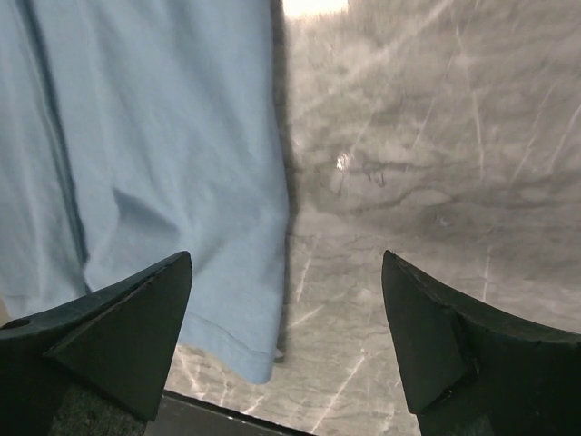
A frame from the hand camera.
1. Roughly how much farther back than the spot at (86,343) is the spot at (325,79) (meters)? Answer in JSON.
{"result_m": 0.074}
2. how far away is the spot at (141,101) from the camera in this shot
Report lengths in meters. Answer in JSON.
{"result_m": 0.185}
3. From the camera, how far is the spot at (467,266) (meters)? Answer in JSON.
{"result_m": 0.164}
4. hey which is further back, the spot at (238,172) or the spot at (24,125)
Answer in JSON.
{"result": "spot at (24,125)"}
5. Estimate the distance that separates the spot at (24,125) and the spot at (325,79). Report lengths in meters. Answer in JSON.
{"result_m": 0.197}
